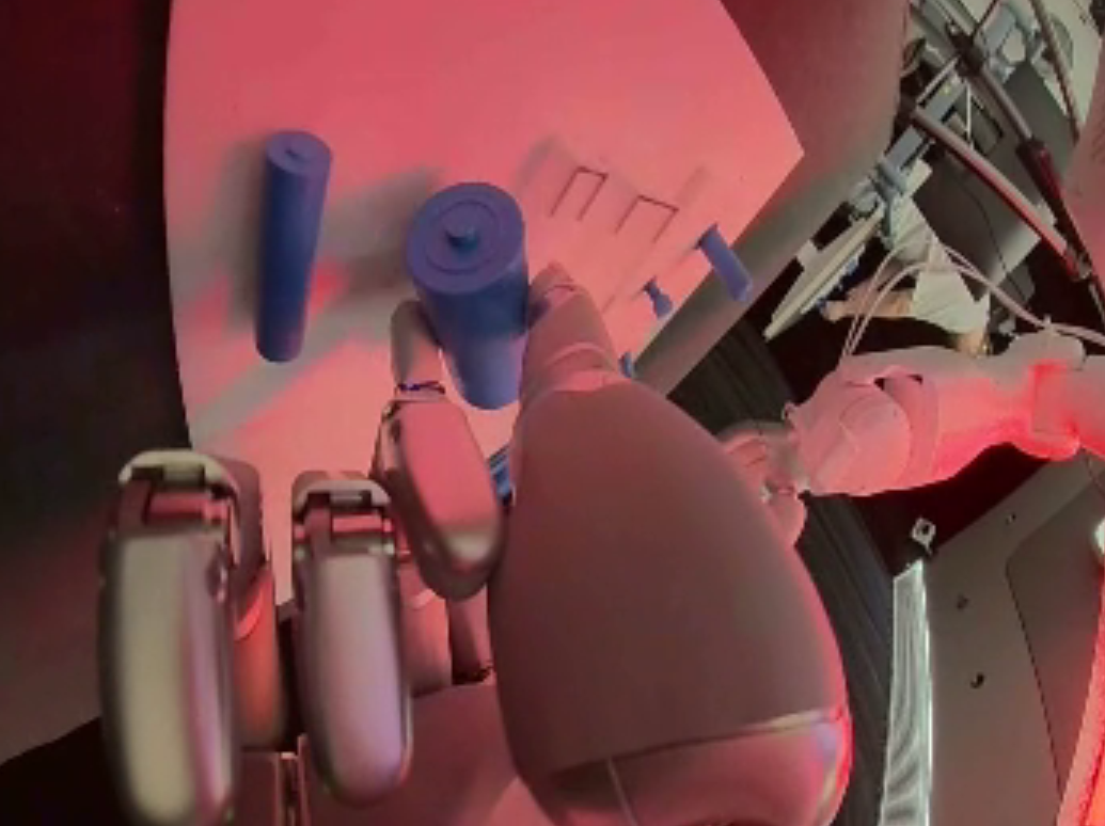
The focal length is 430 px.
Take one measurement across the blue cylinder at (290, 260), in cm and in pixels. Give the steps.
Physical span ≈ 4.8 cm
Edge pixels: (285, 360), (297, 134)
Apparent span = √((297 - 285)² + (360 - 134)²) = 226 px
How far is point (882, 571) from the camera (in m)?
2.221
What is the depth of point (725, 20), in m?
0.126
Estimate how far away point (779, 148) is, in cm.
23.9
